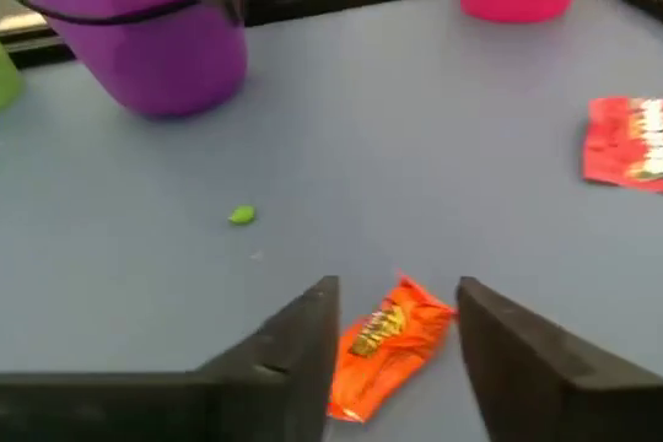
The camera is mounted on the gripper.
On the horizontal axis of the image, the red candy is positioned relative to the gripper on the right.
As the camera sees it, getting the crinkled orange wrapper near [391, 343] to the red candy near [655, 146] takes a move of 16.3cm to the right, 9.6cm up and 6.9cm forward.
